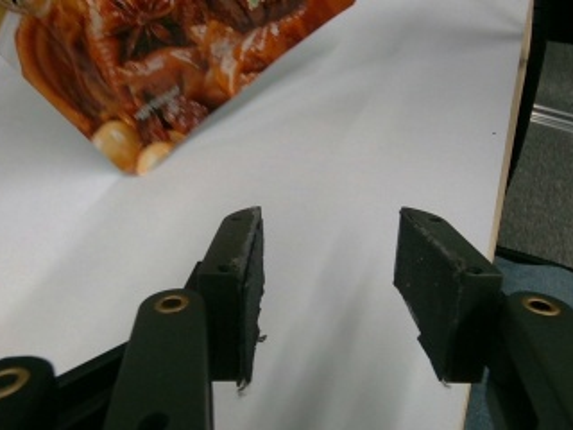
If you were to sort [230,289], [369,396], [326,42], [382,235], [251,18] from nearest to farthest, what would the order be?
[230,289]
[369,396]
[382,235]
[251,18]
[326,42]

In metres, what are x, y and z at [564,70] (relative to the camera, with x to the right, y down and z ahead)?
(1.009, -0.522, 1.369)

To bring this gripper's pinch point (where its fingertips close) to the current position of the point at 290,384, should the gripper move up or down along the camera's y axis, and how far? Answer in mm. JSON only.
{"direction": "down", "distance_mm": 54}

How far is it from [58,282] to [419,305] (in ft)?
0.49

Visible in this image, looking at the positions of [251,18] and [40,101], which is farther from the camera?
[40,101]

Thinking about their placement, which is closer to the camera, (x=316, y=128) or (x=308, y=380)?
(x=308, y=380)

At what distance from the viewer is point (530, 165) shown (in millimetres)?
1110

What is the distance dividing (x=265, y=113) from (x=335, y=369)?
0.483ft

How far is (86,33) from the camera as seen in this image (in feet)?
0.60

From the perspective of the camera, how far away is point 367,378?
0.465ft

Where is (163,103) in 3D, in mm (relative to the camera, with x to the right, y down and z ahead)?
(-64, -59, 206)

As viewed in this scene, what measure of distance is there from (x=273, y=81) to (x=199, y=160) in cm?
7.7

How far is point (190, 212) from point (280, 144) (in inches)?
2.45

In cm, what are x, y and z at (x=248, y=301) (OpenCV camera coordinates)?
(-0.8, 1.7, 7.7)

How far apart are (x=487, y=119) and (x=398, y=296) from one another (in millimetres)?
130

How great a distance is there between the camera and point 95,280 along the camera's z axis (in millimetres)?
168

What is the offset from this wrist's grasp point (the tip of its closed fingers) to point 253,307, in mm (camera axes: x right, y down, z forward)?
(-20, 12, -31)

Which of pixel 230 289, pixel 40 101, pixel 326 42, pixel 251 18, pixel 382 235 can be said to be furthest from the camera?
pixel 326 42

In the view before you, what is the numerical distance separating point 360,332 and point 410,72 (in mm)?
177

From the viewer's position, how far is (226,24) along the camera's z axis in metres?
0.21

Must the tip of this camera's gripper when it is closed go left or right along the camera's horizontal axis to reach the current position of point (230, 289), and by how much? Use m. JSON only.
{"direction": "left", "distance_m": 0.023}

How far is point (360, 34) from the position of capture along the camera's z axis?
0.907 feet

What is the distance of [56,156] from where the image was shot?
211mm

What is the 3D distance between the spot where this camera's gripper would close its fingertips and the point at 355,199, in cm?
8.1

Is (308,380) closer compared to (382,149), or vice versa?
(308,380)

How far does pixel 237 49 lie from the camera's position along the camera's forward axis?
21.2 cm

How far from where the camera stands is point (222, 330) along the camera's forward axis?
74 mm
